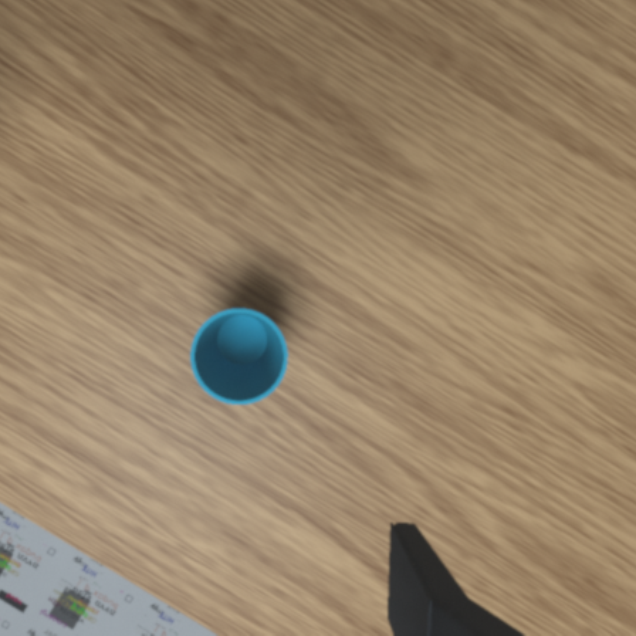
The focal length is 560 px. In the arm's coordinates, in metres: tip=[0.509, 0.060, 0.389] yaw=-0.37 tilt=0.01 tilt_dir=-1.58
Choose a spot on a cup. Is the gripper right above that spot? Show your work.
Cup: pixel (239, 357)
Going straight down, the gripper lands at: (238, 344)
Gap right in the picture ≈ 0.001 m
Gap up in the picture ≈ -0.010 m
Picture right, in the arm's axes = (cos(yaw), sin(yaw)) = (cos(-0.37), sin(-0.37)) = (0.932, -0.362)
Picture up, in the arm's axes = (-sin(yaw), cos(yaw)) = (0.362, 0.932)
Move = gap right · picture right + gap up · picture up = 0.001 · (0.932, -0.362) + (-0.010) · (0.362, 0.932) = (-0.003, -0.010) m
Goal = tip + move = (0.509, 0.060) + (-0.003, -0.010) = (0.506, 0.050) m
Distance to move = √((-0.003)² + (-0.010)²) = 0.010 m
Lined up (within 0.02 m)? 0.010 < 0.02, so yes
